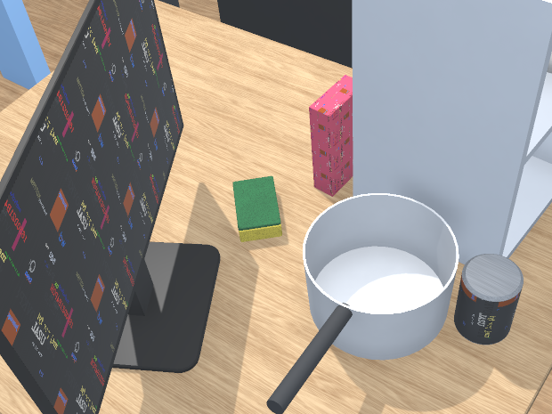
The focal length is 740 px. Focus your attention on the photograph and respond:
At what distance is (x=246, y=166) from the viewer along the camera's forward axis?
125.2 centimetres

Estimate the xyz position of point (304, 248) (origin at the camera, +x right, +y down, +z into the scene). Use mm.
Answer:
(38, 55, 978)

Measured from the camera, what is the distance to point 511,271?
36.73 inches

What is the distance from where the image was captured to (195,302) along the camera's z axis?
106.3 cm

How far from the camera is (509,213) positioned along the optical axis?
0.956m

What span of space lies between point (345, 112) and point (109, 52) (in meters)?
0.383

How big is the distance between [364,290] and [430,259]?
0.105 m

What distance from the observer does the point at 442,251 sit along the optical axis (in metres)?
1.021

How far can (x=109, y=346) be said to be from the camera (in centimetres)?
89.1

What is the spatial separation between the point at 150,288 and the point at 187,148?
1.025 feet

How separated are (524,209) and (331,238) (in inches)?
11.80

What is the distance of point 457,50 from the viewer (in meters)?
0.840

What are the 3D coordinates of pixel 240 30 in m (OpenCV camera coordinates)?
(-0.072, -0.359, 1.513)

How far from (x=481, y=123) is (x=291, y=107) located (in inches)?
20.14

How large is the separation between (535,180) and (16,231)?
2.665 feet

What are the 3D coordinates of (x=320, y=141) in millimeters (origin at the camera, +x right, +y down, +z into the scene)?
(67, -99, 1113)

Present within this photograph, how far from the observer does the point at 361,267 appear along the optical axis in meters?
1.088

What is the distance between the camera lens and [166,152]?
110.1 cm
